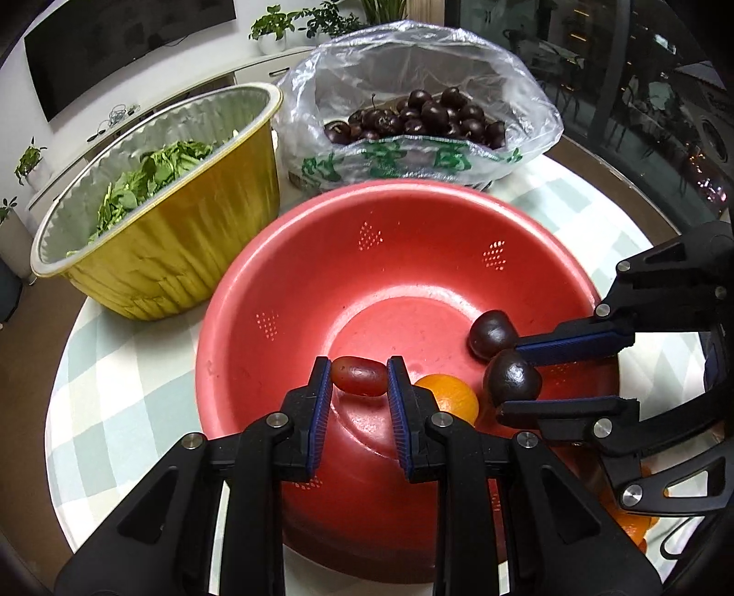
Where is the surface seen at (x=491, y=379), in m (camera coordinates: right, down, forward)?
(0.059, 0.038, 0.112)

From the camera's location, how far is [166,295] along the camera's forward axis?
165mm

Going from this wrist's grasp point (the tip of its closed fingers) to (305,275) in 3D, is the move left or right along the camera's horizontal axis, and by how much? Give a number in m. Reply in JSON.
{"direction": "left", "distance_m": 0.030}

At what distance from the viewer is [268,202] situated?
7.85 inches

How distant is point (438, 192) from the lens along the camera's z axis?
0.16m

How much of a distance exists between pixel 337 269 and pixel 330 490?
123 mm

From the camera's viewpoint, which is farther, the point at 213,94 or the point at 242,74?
the point at 242,74

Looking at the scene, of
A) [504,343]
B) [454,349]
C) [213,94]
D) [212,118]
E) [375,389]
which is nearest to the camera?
[375,389]

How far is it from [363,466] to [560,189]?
1.134ft

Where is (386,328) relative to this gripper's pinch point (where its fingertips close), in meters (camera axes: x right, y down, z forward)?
(0.017, -0.014, 0.041)

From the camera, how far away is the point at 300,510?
0.08m

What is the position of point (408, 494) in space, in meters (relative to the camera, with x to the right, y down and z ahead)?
(0.024, 0.095, 0.108)

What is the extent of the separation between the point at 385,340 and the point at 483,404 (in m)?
0.07

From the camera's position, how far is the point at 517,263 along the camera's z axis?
14.9 cm

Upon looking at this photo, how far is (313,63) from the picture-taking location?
178 millimetres

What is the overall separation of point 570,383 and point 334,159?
0.20m

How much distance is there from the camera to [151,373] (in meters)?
0.16

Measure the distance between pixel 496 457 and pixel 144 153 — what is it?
38.9cm

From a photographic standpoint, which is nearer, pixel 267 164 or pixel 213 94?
pixel 267 164

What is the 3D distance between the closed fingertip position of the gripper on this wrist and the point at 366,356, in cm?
3.2

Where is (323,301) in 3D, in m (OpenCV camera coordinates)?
(-0.021, 0.004, 0.170)

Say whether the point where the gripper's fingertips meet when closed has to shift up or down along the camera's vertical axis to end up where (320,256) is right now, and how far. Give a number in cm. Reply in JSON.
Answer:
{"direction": "up", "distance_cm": 5.7}

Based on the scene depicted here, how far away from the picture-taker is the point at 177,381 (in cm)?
15.7

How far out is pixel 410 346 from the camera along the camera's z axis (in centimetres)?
16.5

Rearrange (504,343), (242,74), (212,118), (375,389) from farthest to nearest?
1. (242,74)
2. (212,118)
3. (504,343)
4. (375,389)

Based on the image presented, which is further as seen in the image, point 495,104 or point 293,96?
point 495,104

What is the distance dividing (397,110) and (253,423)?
0.34 metres
